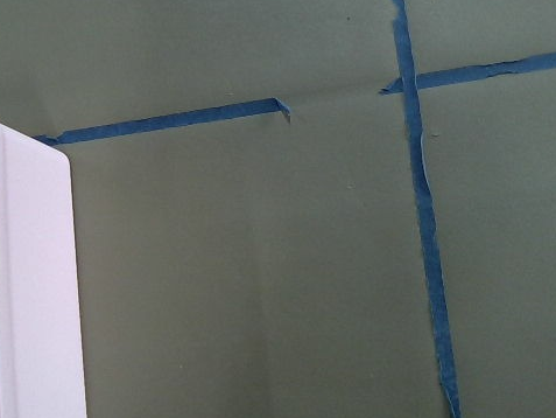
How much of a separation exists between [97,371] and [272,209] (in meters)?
0.17

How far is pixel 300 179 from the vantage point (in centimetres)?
37.3

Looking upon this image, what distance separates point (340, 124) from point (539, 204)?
0.13 m

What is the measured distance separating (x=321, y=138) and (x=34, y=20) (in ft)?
0.82

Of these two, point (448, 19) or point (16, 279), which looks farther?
point (448, 19)

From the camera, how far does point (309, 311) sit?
0.37 meters

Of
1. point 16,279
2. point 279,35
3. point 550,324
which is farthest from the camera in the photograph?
point 279,35

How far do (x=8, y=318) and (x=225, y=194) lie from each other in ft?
0.52

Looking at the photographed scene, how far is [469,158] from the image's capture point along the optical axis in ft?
1.17

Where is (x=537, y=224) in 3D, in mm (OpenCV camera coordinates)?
(161, 9, 347)

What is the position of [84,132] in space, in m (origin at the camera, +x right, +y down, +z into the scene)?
(-0.148, -0.058, 0.402)

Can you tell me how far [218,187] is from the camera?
382 millimetres

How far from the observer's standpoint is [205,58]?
0.39 meters

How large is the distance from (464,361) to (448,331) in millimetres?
20

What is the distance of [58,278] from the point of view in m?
0.37

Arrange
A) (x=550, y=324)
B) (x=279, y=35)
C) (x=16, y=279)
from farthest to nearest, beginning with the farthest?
(x=279, y=35) > (x=550, y=324) > (x=16, y=279)

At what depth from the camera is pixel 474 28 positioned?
1.176 ft

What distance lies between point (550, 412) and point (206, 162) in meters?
0.27

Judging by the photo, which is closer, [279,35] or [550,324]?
[550,324]

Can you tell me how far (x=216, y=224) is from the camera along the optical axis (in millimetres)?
381

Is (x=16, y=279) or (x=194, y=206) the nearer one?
(x=16, y=279)

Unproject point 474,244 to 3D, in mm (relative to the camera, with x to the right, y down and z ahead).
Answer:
(125, 22, 352)

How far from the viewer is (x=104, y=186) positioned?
0.40m
